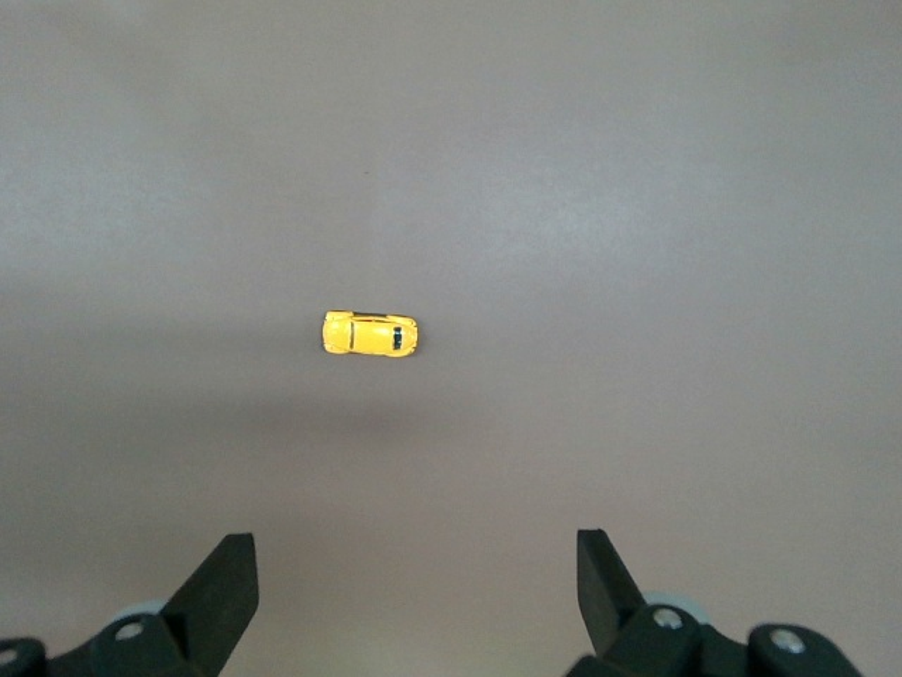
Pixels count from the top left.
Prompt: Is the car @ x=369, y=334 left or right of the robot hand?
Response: Left

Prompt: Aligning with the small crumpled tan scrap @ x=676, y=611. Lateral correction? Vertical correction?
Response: Not in the image

